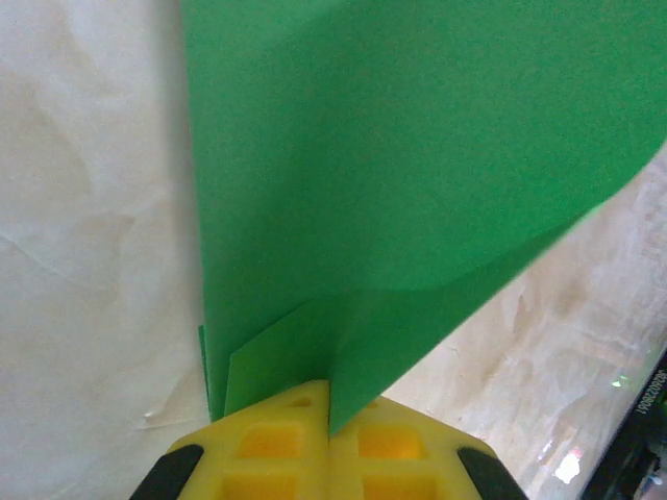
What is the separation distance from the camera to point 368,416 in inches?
2.90

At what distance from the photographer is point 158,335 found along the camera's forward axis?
73 mm

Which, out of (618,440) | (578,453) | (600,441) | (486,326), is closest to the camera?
(486,326)

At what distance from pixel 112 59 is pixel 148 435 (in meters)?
0.07

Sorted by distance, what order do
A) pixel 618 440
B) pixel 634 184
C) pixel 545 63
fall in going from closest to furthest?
pixel 545 63 < pixel 634 184 < pixel 618 440

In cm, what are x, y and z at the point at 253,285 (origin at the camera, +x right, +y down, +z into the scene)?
(-1.4, 0.6, 8.2)

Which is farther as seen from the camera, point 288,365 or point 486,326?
point 486,326

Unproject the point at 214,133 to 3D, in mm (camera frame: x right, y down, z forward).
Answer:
(-19, -21, 70)

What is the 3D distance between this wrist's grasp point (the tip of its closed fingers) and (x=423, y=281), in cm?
4.0

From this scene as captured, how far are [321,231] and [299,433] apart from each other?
0.04 m

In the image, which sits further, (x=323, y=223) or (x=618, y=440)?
(x=618, y=440)

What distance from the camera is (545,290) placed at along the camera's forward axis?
6.44 inches

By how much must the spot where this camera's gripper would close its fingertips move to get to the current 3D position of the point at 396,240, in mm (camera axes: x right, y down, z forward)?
(16, -38, 6)

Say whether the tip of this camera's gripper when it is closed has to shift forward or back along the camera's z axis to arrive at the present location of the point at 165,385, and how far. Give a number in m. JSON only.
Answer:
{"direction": "back", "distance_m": 0.018}

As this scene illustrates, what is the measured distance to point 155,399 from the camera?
0.247 ft

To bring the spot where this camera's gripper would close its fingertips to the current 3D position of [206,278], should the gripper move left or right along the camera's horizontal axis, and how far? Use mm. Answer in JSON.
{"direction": "left", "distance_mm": 23}

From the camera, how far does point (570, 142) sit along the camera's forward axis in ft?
0.40

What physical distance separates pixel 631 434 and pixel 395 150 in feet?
1.03

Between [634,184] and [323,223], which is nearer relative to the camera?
[323,223]

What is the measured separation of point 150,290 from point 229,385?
26 mm

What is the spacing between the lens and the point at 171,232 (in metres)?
0.07

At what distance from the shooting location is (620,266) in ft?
0.69

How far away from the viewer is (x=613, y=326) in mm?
225

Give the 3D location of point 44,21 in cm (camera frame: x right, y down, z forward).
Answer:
(-3.8, -3.1, 5.5)

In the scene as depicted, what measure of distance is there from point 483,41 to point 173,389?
4.04 inches

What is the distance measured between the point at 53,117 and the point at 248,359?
5.4 cm

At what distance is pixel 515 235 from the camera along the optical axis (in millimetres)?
122
